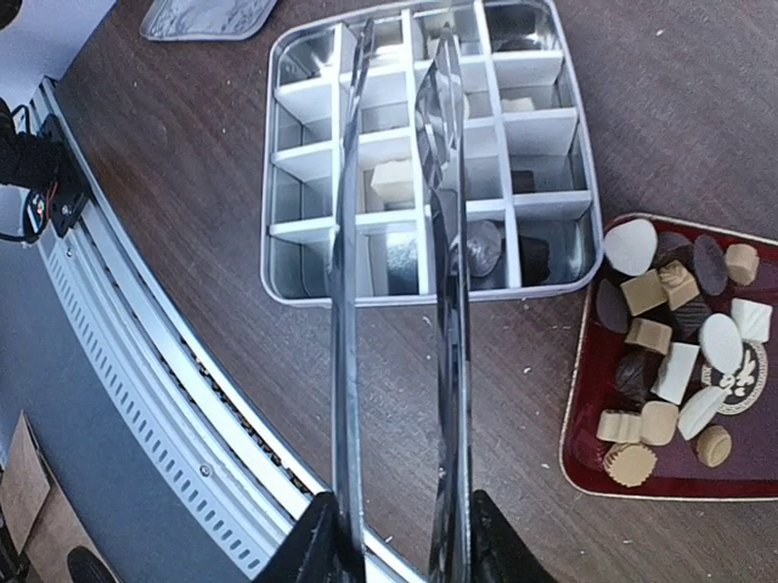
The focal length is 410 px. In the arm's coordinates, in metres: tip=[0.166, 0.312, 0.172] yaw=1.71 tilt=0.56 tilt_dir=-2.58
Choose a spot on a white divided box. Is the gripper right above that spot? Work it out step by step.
White divided box: at (528, 152)
Going straight down, the gripper lands at: (465, 400)
Offset right in the image ≈ 0.046 m
Offset up in the image ≈ 0.149 m
Image right, in the arm's axes = (cos(yaw), sin(yaw)) = (cos(1.71), sin(1.71)) = (-0.139, 0.990)
Image up, in the arm's axes = (-sin(yaw), cos(yaw)) = (-0.990, -0.139)
Move = offset right · image right + offset up · image up = 0.046 · (-0.139, 0.990) + 0.149 · (-0.990, -0.139) = (-0.154, 0.025) m
Goal = tip + move = (0.166, 0.312) + (-0.154, 0.025) = (0.012, 0.337) m
Length of the move = √((-0.154)² + 0.025²) = 0.156 m
Lined up (within 0.02 m)? 0.156 ≥ 0.02, so no
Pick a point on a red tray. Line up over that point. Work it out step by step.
Red tray: at (603, 349)
Going straight down, the gripper lands at: (465, 400)
Offset right in the image ≈ 0.086 m
Offset up in the image ≈ 0.028 m
Image right, in the arm's axes = (cos(yaw), sin(yaw)) = (cos(1.71), sin(1.71)) = (-0.139, 0.990)
Image up, in the arm's axes = (-sin(yaw), cos(yaw)) = (-0.990, -0.139)
Move = offset right · image right + offset up · image up = 0.086 · (-0.139, 0.990) + 0.028 · (-0.990, -0.139) = (-0.040, 0.081) m
Goal = tip + move = (0.166, 0.312) + (-0.040, 0.081) = (0.126, 0.393) m
Length of the move = √((-0.040)² + 0.081²) = 0.090 m
Lined up before moving (within 0.02 m)? 0.090 ≥ 0.02, so no
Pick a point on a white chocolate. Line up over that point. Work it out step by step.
White chocolate: at (751, 316)
Going straight down, the gripper lands at: (465, 400)
Offset right in the image ≈ 0.187 m
Offset up in the image ≈ 0.043 m
Image right, in the arm's axes = (cos(yaw), sin(yaw)) = (cos(1.71), sin(1.71)) = (-0.139, 0.990)
Image up, in the arm's axes = (-sin(yaw), cos(yaw)) = (-0.990, -0.139)
Move = offset right · image right + offset up · image up = 0.187 · (-0.139, 0.990) + 0.043 · (-0.990, -0.139) = (-0.069, 0.179) m
Goal = tip + move = (0.166, 0.312) + (-0.069, 0.179) = (0.097, 0.491) m
Length of the move = √((-0.069)² + 0.179²) = 0.192 m
Lined up before moving (within 0.02 m)? 0.192 ≥ 0.02, so no
